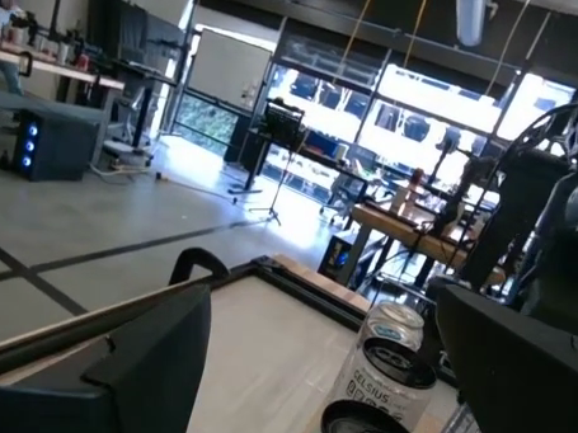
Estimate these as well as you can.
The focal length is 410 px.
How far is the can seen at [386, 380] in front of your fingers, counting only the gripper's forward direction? 124 millimeters.
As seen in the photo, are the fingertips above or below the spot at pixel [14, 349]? Above.
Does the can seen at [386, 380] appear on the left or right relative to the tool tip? Right.
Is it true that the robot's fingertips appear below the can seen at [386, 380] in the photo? No.
